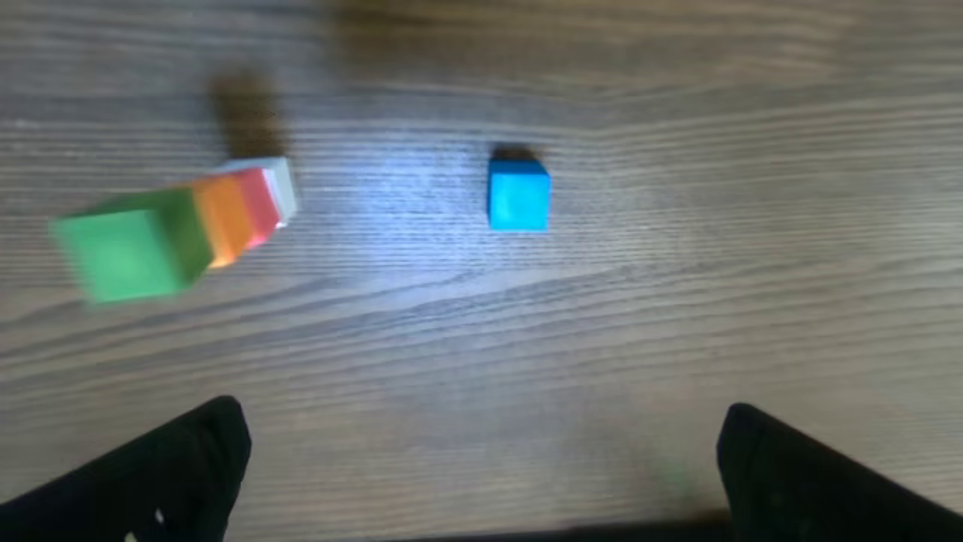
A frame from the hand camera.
After a 90-degree counterclockwise rotation of the image, is the orange block at pixel 218,196 positioned below or above the blue cube at pixel 519,179?
below

If a cloth were dragged sideways across the view toward the left, which would be the final one it met, the blue cube at pixel 519,179 or the orange block at pixel 218,196?
the orange block

Relative to the green cube at pixel 136,246, does the gripper go away from or toward it when sliding slightly right in the camera's view?
away from

